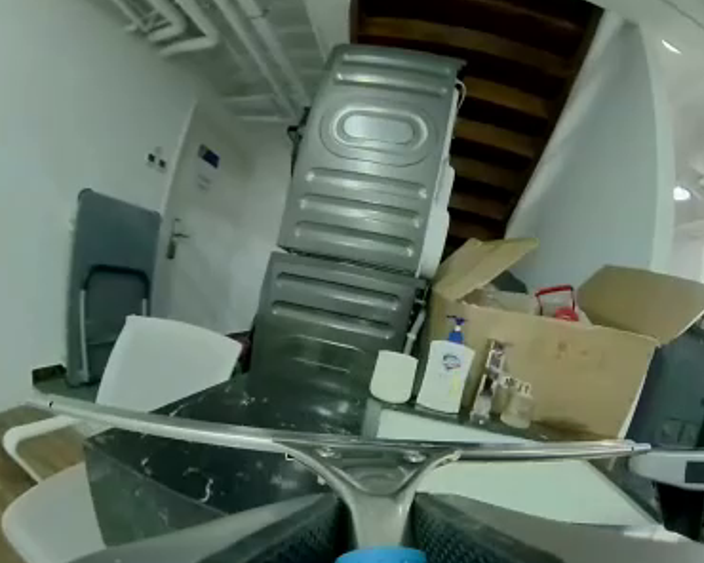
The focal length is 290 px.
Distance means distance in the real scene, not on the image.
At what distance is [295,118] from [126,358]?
2.805 m

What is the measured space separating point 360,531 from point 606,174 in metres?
1.799

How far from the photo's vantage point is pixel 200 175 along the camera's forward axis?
2567 mm

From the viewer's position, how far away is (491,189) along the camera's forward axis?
7.421ft

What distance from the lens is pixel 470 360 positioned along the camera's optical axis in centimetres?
55.1

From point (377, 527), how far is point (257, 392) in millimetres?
441

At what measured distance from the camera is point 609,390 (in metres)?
0.537

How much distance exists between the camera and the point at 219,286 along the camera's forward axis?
10.159 ft

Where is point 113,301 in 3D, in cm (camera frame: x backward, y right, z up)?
(-159.1, -152.7, -4.5)

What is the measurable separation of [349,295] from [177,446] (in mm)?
729

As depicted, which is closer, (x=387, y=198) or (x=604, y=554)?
(x=604, y=554)

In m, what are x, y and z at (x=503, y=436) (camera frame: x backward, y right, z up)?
(-0.479, 0.311, -0.304)

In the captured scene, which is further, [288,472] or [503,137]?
[503,137]

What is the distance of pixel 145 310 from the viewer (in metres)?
1.871

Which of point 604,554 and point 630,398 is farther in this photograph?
point 630,398

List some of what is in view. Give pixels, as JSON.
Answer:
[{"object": "long metal blade bar", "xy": [231, 436]}]

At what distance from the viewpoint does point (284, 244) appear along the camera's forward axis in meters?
0.989

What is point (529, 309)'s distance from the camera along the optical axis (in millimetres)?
709
